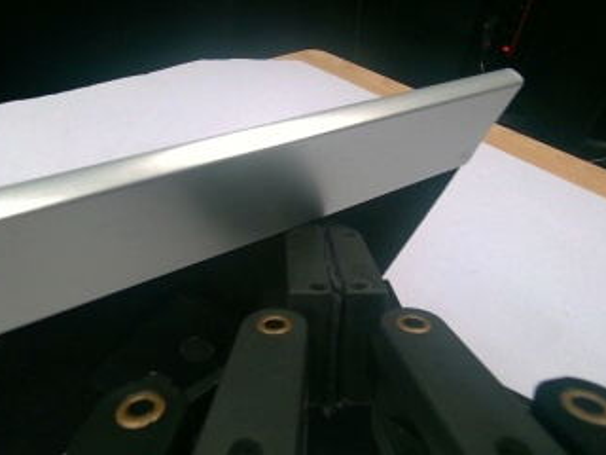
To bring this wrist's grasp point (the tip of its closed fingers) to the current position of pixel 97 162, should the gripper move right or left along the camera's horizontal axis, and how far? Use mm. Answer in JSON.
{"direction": "left", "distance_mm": 176}

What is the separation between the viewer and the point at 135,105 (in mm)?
402

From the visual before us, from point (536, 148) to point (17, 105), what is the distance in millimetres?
513

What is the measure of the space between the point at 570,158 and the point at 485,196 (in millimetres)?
154

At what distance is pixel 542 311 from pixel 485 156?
17.5 cm

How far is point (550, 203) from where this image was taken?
33.1 cm

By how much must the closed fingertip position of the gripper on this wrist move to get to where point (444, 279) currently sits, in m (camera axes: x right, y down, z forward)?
(0.084, 0.026, 0.149)

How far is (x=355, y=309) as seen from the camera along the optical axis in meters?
0.08

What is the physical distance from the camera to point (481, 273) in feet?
0.88

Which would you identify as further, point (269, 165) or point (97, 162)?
point (97, 162)

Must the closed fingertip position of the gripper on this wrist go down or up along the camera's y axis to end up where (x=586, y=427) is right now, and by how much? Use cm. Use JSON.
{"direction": "down", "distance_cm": 1.7}

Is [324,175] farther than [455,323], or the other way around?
[455,323]

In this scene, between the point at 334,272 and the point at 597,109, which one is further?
the point at 597,109

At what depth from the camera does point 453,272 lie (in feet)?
0.87

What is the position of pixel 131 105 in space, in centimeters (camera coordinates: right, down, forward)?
(-17.1, -12.2, 40.1)

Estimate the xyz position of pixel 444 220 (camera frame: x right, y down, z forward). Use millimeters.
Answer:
(103, -5, 305)

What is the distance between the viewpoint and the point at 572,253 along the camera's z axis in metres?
0.29

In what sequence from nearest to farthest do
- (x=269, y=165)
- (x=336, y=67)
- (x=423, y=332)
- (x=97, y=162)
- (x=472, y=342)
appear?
(x=423, y=332) → (x=269, y=165) → (x=472, y=342) → (x=97, y=162) → (x=336, y=67)

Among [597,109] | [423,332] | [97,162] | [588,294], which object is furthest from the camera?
[597,109]

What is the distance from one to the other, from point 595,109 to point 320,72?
4.493 ft

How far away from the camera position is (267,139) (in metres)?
0.09

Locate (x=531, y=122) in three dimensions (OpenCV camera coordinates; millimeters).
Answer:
(887, -410, 1633)

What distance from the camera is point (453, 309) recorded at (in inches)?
9.60

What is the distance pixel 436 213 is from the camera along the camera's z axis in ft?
1.02

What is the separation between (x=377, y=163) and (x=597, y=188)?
1.139 feet

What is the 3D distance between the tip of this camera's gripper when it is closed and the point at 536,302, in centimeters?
20.0
